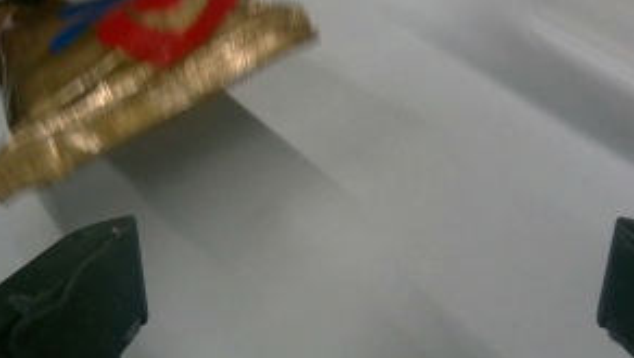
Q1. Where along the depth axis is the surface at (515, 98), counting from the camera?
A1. 189 millimeters

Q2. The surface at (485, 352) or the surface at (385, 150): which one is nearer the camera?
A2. the surface at (485, 352)

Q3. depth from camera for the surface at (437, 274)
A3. 150 millimeters

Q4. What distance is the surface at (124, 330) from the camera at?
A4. 79 millimeters

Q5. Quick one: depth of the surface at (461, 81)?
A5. 197 millimeters

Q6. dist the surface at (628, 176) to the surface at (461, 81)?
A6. 72 millimeters

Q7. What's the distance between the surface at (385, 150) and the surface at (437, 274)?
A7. 53 millimeters

